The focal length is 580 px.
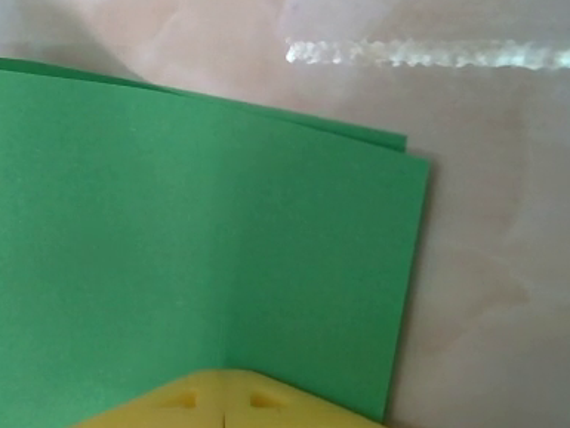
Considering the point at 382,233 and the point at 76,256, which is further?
the point at 76,256

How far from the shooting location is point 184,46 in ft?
0.267

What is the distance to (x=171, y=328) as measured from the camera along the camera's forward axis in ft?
0.299

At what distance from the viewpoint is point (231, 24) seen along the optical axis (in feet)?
0.249

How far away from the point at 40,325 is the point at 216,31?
0.063m

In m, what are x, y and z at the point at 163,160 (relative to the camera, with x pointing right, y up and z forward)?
(-0.017, 0.008, 0.082)

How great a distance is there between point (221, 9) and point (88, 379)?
0.069 meters

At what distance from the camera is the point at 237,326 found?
85 millimetres

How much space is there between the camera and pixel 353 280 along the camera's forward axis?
0.244 feet

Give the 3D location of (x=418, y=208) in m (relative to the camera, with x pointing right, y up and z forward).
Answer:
(0.015, 0.001, 0.068)

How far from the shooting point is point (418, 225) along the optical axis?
69mm

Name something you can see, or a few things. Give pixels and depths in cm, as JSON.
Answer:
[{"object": "folded paper", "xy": [163, 248], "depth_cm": 8.7}]

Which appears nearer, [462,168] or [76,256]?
[462,168]

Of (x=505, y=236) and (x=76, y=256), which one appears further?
(x=76, y=256)

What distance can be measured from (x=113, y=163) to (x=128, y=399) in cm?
4.2

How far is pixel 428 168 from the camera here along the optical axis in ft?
0.217

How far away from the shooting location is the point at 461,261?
0.222 feet

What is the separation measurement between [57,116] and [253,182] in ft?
0.114
